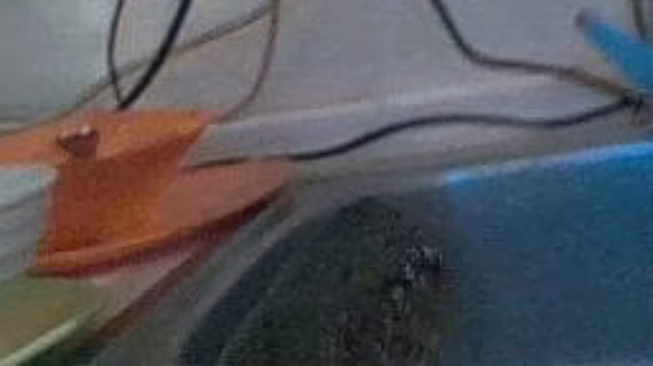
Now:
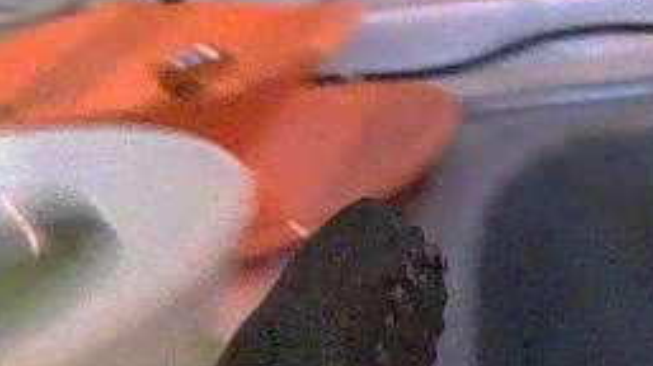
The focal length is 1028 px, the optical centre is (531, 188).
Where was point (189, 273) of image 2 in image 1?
[6, 202]
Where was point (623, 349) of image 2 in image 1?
hidden
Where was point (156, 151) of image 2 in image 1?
[28, 169]
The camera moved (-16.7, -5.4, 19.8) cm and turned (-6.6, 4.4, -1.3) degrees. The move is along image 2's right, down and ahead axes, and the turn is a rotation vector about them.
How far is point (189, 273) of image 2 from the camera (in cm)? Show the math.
In image 1: (6, 202)
Lens distortion: small
Without the rotation = (6, 202) rotated by (6.6, -4.4, 1.3) degrees = (-100, 68)
Disparity in x = -100 - 189 = -289 px
Pixels from centre = -100 - 531 = -631 px
Depth = (focal length * move right - pixels from centre * move ahead) / disparity = (1028 * (-16.7) - (-631) * 19.8) / (-289) = (-17167.6 - (-12493.8)) / (-289) = -4673.8 / (-289) = 16.2 cm
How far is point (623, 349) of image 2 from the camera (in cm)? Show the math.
In image 1: hidden, so can't triangulate
Estimated depth: about 45.9 cm
